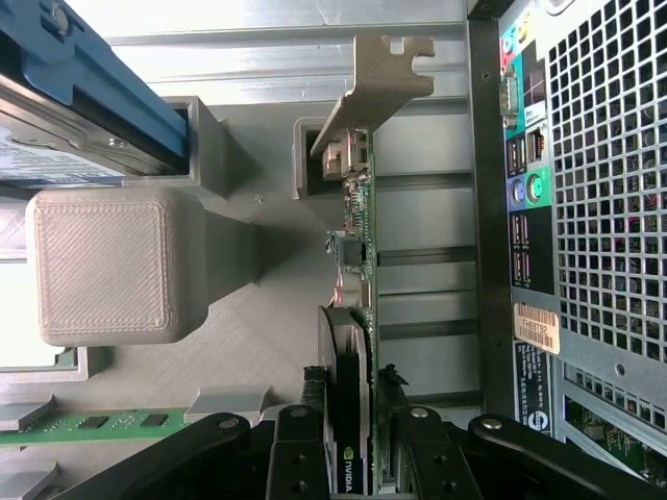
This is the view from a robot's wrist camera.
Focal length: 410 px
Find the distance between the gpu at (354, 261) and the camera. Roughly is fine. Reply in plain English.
From the lens, the gpu at (354, 261) is about 15 cm away.
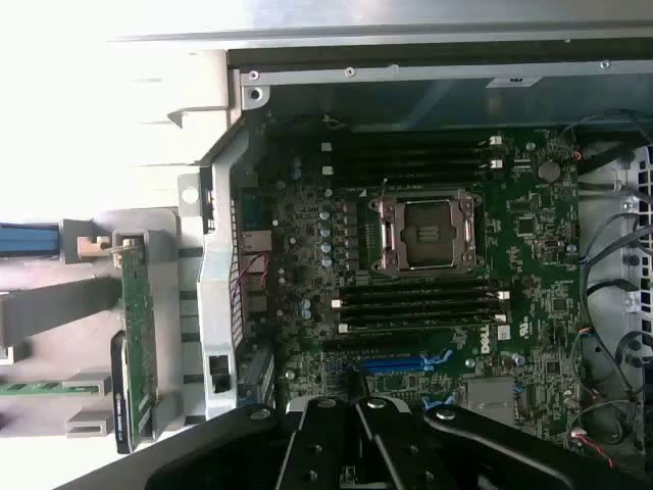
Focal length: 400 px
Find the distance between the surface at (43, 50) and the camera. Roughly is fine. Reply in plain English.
From the lens, the surface at (43, 50) is about 36 cm away.
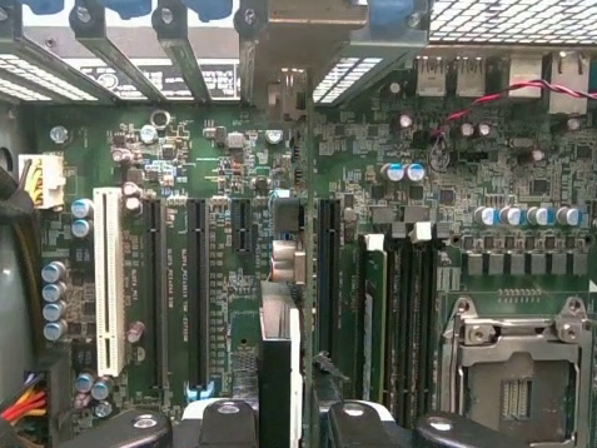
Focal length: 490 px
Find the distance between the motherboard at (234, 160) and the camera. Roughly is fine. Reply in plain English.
From the lens, the motherboard at (234, 160) is about 23 cm away.
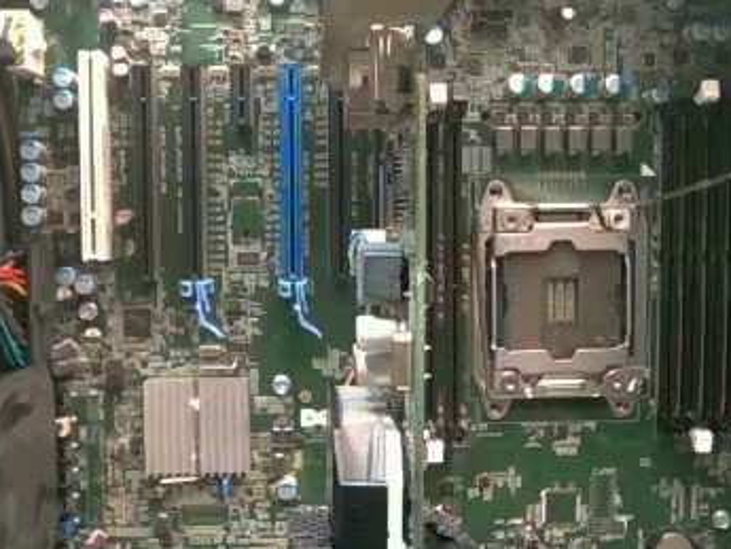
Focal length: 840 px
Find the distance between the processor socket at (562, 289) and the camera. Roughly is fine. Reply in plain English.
From the lens, the processor socket at (562, 289) is about 36 cm away.
